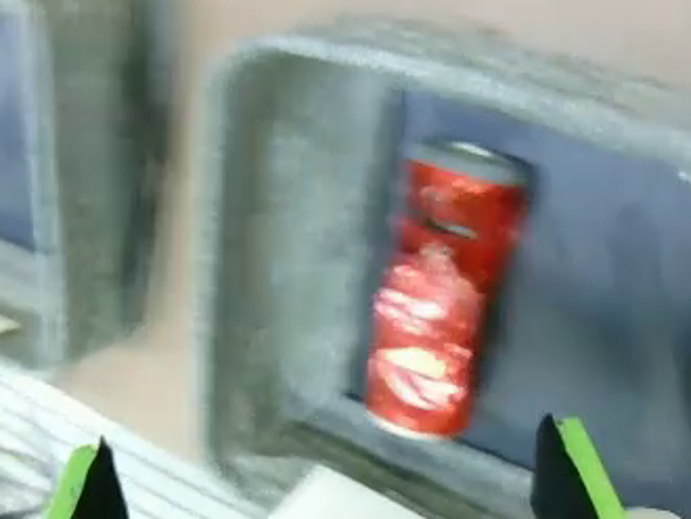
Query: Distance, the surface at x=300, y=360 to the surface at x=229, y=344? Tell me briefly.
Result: They're about 54 millimeters apart.
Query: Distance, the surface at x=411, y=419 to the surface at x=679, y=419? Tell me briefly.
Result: They're about 128 millimeters apart.
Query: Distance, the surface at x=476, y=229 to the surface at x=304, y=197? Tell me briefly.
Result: They're about 83 millimeters apart.
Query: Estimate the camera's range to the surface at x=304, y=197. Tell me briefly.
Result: It's about 353 millimeters away.
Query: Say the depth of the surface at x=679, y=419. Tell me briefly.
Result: It's about 330 millimeters away.
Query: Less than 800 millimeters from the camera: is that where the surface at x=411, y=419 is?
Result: yes
